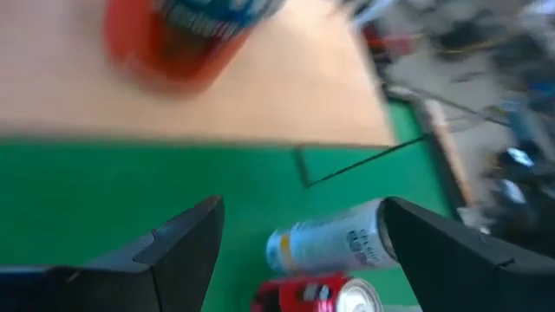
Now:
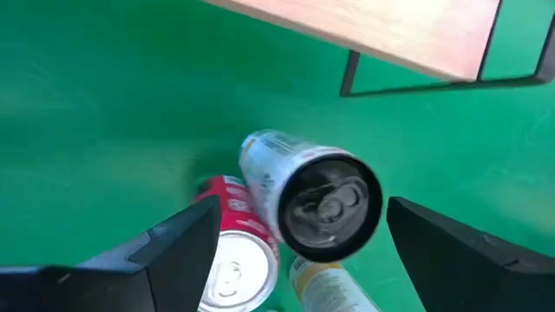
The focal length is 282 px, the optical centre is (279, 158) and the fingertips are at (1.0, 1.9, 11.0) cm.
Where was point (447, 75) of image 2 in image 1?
[377, 146]
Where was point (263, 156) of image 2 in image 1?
[325, 231]
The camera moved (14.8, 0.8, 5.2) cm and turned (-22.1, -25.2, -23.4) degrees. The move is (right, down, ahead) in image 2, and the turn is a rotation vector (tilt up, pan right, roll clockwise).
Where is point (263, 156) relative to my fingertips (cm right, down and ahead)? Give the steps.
Match in image 1: (325, 231)
Lens distortion: small
Without the rotation = (325, 231) rotated by (22.1, 25.2, 23.4) degrees = (448, 166)
Shift in x = 448 - 263 = 185 px
Pixels from centre = 448 - 279 = 169 px
Depth = (focal length * move right - pixels from centre * move ahead) / shift = (282 * 14.8 - 169 * 5.2) / 185 = (4173.6 - 878.8) / 185 = 3294.8 / 185 = 17.8 cm
Right of the camera = (x - centre x) * depth / focal length = (263 - 279) * 17.8 / 282 = -1.0 cm
Down from the camera = (y - centre y) * depth / focal length = (156 - 158) * 17.8 / 282 = -0.1 cm
From the fingertips = (right, down, depth) - fingertips = (-1.0, -0.1, 17.8) - (1.0, 1.9, 11.0) = (-2.0, -2.0, 6.8) cm
Between the fingers? no
